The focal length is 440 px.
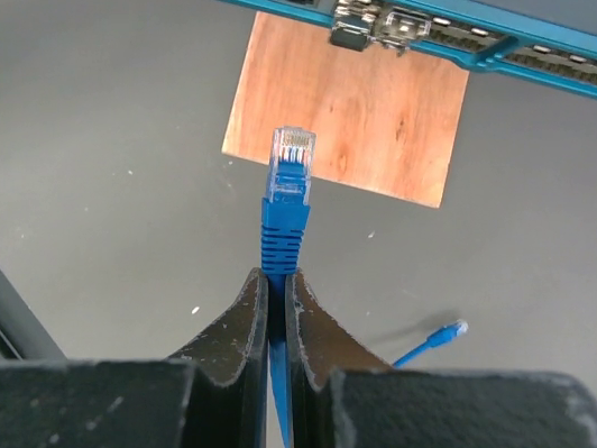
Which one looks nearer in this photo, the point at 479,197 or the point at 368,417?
the point at 368,417

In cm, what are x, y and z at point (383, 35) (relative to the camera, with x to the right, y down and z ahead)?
(2.9, -6.6, 15.1)

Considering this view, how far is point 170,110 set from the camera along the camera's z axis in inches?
16.05

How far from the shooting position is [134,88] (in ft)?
1.319

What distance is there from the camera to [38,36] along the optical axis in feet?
1.273

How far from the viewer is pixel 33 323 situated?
399 mm

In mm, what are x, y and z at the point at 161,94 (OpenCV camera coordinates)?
(-129, -121, 406)

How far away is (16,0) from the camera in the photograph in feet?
1.260

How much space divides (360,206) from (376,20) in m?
0.295

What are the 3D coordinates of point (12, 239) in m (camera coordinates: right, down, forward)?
(-0.258, 0.014, 0.389)

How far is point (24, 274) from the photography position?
0.392 meters

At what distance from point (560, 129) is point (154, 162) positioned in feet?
1.386

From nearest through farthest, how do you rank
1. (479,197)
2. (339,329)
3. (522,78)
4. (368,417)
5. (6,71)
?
(368,417)
(339,329)
(522,78)
(6,71)
(479,197)

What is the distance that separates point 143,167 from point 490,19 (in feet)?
1.115

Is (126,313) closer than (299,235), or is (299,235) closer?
(299,235)

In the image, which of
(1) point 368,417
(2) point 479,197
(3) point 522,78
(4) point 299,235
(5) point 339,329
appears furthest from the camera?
(2) point 479,197

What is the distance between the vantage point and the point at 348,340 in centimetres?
8.9

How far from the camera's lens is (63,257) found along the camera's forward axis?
15.63 inches

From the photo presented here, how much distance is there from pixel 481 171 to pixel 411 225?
95mm

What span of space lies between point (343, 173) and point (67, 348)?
30.5 cm

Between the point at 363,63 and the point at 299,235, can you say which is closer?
the point at 299,235

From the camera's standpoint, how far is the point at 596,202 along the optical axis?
480mm

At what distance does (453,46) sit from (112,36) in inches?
13.55
